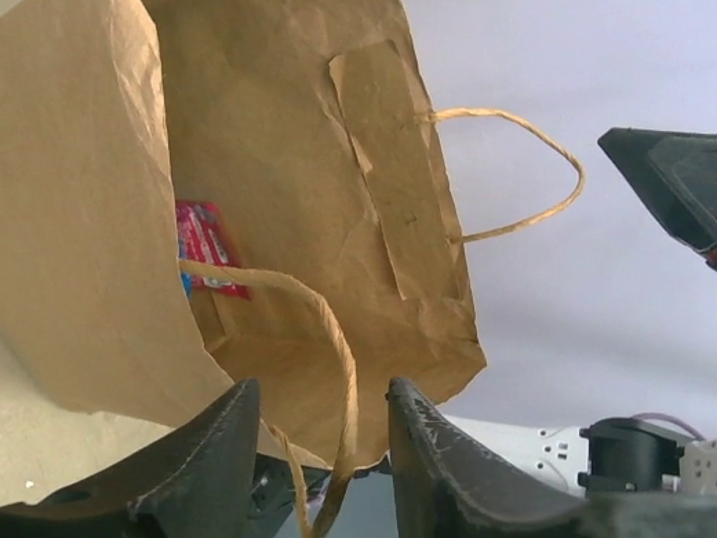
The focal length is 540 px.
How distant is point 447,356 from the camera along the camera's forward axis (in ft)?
1.161

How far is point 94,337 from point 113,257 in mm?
71

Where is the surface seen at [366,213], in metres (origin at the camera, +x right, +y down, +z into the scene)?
(0.004, -0.033, 0.325)

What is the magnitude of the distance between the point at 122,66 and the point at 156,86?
0.035ft

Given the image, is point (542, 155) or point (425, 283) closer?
point (425, 283)

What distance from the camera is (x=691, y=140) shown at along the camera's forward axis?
0.761 ft

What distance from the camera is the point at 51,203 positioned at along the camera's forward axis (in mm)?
212

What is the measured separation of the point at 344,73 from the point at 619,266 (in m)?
0.556

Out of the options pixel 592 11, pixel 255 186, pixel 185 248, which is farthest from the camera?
pixel 592 11

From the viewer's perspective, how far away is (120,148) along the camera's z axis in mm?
168

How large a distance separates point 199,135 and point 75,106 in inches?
7.32

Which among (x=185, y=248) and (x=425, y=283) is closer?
(x=425, y=283)

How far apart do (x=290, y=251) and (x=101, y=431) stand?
0.229m

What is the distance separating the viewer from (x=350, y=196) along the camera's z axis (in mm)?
323

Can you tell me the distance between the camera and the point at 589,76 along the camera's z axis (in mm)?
642

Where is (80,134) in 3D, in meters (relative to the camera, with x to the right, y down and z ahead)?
(-0.094, -0.045, 0.181)

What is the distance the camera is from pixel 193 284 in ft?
1.530

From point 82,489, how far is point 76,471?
1.342 ft

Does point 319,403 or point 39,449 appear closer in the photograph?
point 319,403

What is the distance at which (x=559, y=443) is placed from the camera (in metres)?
0.518

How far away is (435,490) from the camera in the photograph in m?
0.073

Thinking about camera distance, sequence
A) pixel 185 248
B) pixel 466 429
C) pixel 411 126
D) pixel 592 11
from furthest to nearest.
pixel 592 11, pixel 466 429, pixel 185 248, pixel 411 126

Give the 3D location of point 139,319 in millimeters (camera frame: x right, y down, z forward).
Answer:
(-85, 20, 205)
